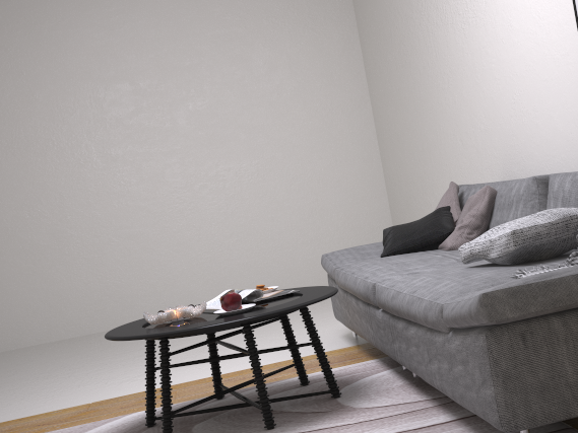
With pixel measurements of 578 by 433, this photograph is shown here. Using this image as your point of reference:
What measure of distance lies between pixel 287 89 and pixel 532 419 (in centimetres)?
648

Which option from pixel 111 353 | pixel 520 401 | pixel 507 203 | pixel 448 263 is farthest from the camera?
pixel 111 353

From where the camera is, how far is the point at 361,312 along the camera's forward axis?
168 inches

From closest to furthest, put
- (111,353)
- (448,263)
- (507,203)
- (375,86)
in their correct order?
(448,263) < (507,203) < (111,353) < (375,86)

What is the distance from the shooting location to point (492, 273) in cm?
302

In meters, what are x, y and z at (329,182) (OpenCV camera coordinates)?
(0.39, -0.33, 8.60)

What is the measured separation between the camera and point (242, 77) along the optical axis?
8.53 metres

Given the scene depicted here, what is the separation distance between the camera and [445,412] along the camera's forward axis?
10.1ft

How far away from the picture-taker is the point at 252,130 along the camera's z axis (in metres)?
8.53

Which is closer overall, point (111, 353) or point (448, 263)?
point (448, 263)

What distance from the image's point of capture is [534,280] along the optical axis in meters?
2.36

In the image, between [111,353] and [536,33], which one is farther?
[111,353]

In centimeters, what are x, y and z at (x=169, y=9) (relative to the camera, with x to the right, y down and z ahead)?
(-109, -191, 846)

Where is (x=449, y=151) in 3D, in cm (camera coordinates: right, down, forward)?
(114, -46, 634)

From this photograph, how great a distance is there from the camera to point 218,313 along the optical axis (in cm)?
357

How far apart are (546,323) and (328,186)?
20.5ft

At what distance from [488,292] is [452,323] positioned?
30 centimetres

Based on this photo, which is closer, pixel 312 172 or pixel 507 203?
pixel 507 203

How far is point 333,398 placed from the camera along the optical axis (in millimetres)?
3662

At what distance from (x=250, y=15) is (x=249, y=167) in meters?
1.43

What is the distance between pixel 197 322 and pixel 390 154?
497 cm

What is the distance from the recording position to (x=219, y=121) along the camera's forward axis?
8508mm

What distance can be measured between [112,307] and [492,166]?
422cm
